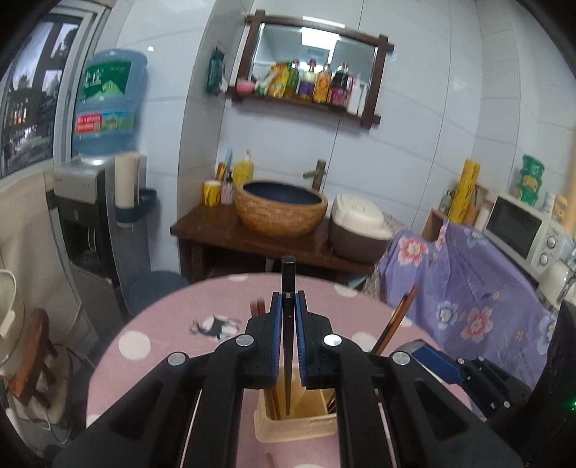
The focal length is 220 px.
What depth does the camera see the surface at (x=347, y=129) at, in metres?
1.013 m.
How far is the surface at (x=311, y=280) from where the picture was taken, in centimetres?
63.9 cm.
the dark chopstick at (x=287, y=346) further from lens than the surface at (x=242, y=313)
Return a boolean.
False
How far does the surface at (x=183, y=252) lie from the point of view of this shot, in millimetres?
916 mm.
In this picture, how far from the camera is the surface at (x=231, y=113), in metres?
1.000 m.
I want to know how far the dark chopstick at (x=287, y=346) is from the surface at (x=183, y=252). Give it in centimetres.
91.8 cm.
